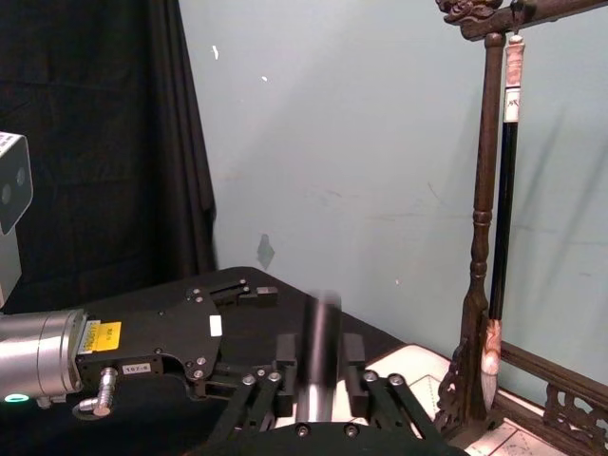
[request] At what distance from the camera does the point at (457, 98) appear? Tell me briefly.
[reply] Along the camera's viewing axis, the point at (457, 98) is 392 mm out.
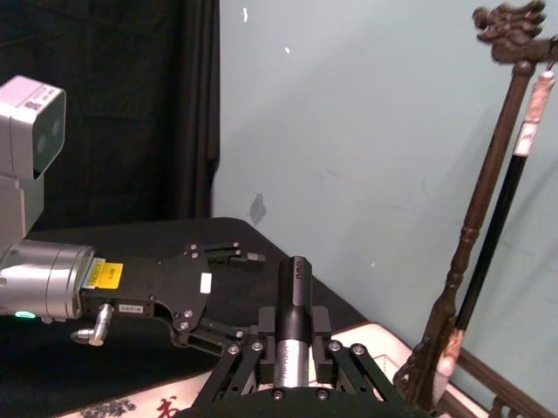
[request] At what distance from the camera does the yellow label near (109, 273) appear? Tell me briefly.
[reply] Along the camera's viewing axis, the yellow label near (109, 273) is 271 mm out.
